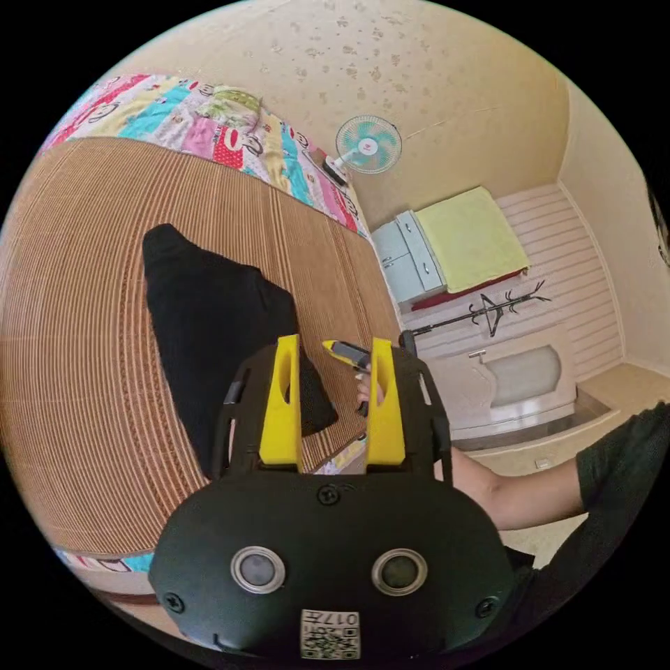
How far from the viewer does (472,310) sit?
6.224 ft

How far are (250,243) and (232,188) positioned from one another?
0.677ft

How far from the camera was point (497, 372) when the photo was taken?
1855 mm

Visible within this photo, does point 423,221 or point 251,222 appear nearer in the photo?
point 251,222

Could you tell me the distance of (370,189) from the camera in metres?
1.493

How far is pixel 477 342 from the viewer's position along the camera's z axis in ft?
6.437

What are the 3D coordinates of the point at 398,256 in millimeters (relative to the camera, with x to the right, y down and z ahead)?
(636, -909, 1973)

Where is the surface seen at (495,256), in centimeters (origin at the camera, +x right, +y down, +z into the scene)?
(159.8, -85.7, 152.6)

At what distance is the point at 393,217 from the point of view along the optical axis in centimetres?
193.8

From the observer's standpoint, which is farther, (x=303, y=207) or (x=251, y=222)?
(x=303, y=207)

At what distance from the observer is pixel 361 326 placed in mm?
716

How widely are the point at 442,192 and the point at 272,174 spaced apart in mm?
1980

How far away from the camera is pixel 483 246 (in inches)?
62.29

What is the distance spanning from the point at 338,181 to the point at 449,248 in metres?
1.400

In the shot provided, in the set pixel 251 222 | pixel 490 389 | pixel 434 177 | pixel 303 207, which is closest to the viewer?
pixel 251 222

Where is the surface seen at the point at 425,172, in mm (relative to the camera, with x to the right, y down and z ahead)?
(794, -1558, 1316)

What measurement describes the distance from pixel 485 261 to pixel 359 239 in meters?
1.546

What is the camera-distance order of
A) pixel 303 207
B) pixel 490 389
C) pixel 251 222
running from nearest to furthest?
pixel 251 222
pixel 303 207
pixel 490 389

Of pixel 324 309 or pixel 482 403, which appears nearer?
pixel 324 309

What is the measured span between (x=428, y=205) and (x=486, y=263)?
91.5 centimetres

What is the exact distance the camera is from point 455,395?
85.44 inches

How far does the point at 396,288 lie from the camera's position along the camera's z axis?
2032 mm

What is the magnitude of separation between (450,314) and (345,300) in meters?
1.910
